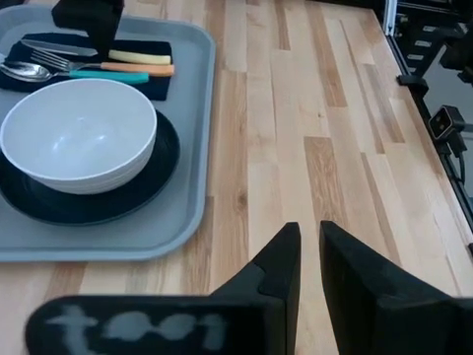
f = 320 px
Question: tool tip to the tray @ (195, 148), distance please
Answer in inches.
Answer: 14.5 in

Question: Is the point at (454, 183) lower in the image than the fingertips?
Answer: no

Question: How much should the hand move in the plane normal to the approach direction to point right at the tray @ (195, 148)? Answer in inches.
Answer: left 5.3 in, down 2.1 in

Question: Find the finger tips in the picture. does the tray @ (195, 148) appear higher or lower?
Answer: higher

